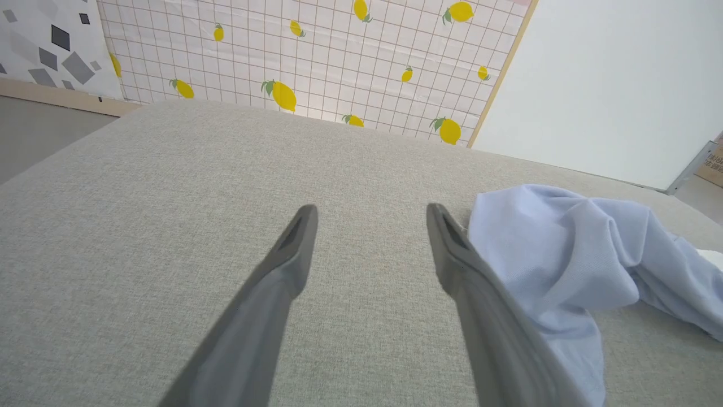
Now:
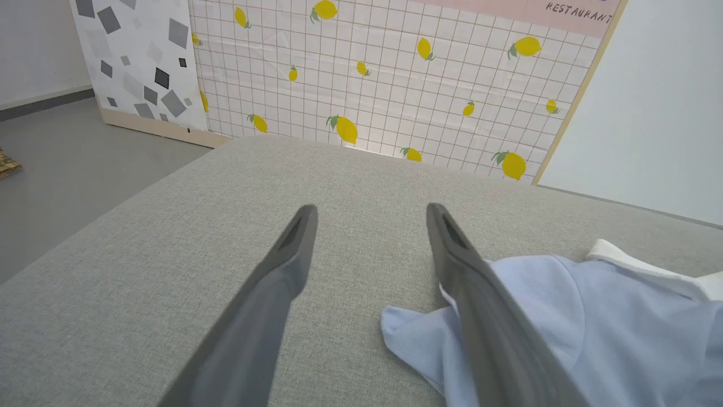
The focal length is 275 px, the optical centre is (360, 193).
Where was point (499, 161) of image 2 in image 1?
[437, 128]
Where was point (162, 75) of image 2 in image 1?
[60, 34]
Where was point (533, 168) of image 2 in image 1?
[467, 133]
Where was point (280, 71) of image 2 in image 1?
[203, 29]
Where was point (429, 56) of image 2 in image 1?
[366, 18]
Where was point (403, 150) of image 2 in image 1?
[345, 118]
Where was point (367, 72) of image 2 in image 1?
[302, 33]
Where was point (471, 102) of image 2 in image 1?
[409, 67]
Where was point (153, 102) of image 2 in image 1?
[53, 66]
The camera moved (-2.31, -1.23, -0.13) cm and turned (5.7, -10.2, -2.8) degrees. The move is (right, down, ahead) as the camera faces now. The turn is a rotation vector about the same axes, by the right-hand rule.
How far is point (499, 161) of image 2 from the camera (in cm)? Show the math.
Same point in image 1: (437, 128)
Lens distortion: small
Corrected for the turn = (437, 128) rotated by (-5.7, 10.2, 2.8) degrees = (494, 158)
Disparity in x = 494 − 499 = -5 px, too small to triangulate
Depth by eye ≈ 92.8 cm
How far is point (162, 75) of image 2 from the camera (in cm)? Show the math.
Same point in image 1: (60, 34)
Lens distortion: too large to triangulate
Depth by eye ≈ 101.4 cm
